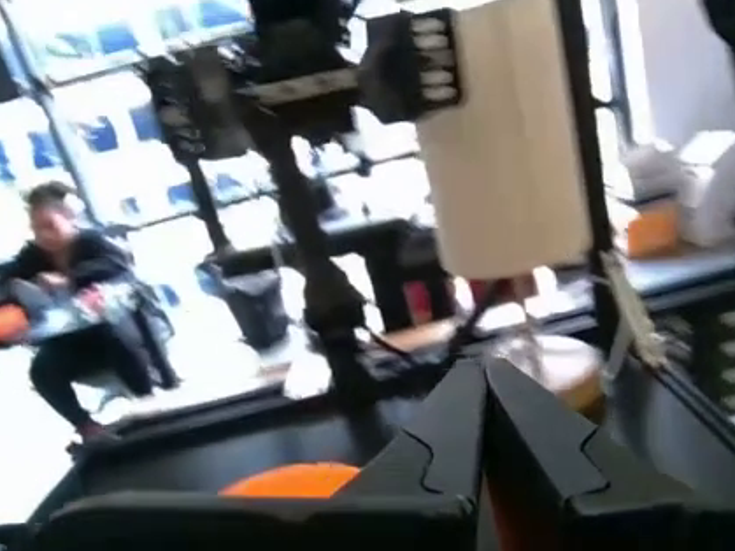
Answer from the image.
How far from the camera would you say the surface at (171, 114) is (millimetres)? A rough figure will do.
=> 340 mm.
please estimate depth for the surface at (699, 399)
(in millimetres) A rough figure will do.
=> 541 mm.
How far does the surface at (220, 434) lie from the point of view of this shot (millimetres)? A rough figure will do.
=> 757 mm.
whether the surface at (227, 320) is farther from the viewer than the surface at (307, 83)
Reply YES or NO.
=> YES.
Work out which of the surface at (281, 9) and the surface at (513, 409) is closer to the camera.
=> The surface at (513, 409).
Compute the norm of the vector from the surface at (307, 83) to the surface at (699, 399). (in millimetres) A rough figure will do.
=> 485 mm.
